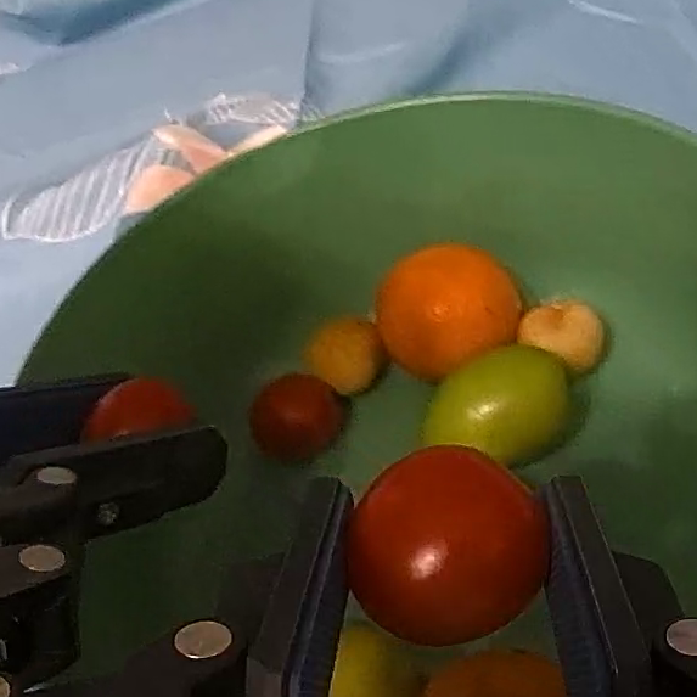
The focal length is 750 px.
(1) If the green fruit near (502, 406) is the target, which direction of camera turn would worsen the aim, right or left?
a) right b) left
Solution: b
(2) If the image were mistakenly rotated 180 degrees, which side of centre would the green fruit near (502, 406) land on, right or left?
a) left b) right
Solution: a
